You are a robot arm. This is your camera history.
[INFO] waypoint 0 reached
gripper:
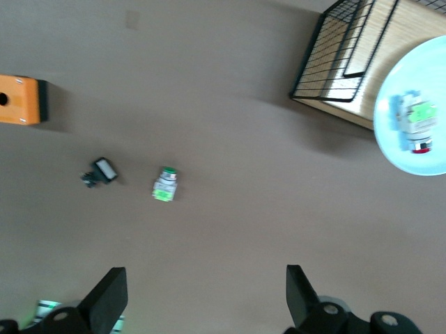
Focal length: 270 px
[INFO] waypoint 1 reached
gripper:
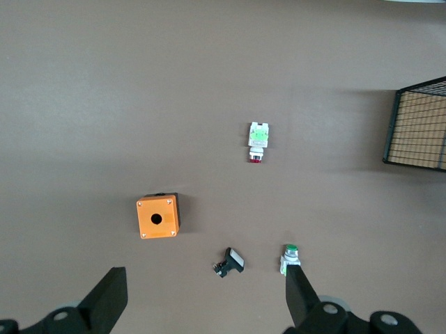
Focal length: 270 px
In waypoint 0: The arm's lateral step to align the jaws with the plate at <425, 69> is 27.7 centimeters right.
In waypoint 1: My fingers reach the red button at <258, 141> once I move 7.6 centimeters right, 8.6 centimeters up and 39.3 centimeters forward.
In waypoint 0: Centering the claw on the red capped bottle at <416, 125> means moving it 26.1 centimeters right and 10.4 centimeters up.
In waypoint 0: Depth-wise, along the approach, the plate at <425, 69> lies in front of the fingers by 21.0 centimeters.
